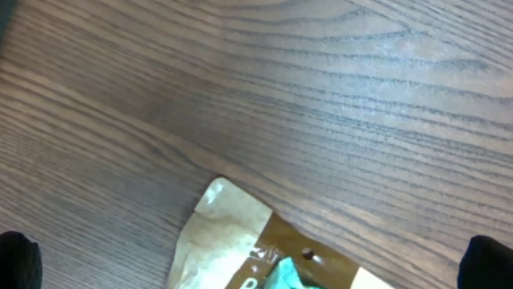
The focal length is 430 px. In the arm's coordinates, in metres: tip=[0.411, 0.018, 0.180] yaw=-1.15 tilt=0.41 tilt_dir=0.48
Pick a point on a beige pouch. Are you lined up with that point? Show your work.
Beige pouch: pixel (239, 238)
Going straight down, the gripper lands at: (245, 145)
Gap right in the image ≈ -0.003 m
Gap up in the image ≈ -0.057 m
Image right, in the arm's axes = (cos(yaw), sin(yaw)) = (cos(-1.15), sin(-1.15)) = (0.408, -0.913)
Image up, in the arm's axes = (-sin(yaw), cos(yaw)) = (0.913, 0.408)
Move = gap right · image right + gap up · image up = -0.003 · (0.408, -0.913) + (-0.057) · (0.913, 0.408) = (-0.053, -0.021) m
Goal = tip + move = (0.411, 0.018) + (-0.053, -0.021) = (0.358, -0.003) m
Distance to move = √((-0.053)² + (-0.021)²) = 0.057 m
Lined up (within 0.02 m)? 0.057 ≥ 0.02, so no
